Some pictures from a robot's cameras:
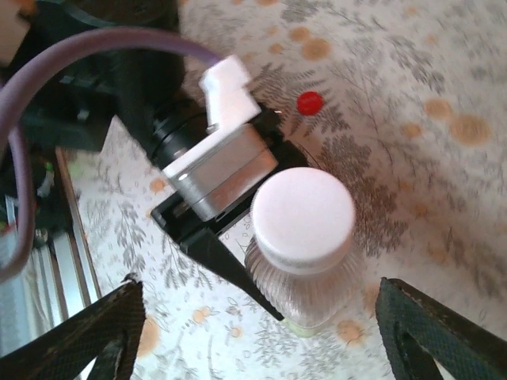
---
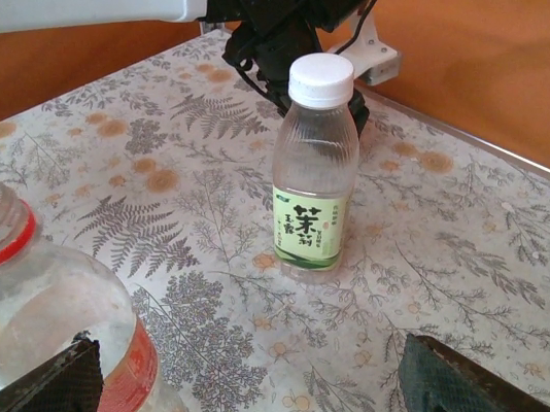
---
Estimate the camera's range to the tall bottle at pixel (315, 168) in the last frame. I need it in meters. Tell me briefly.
Somewhere near 0.275 metres.

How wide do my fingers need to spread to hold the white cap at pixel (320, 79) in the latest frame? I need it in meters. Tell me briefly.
Around 0.038 metres, I'd say.

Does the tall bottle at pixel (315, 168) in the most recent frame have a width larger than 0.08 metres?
No

